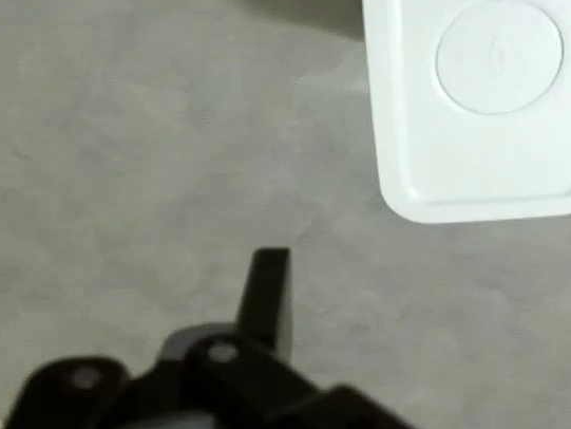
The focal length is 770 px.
**Do you know how wide the round white button is?**
50mm.

**What distance separates the round white button from the camera?**
306mm.

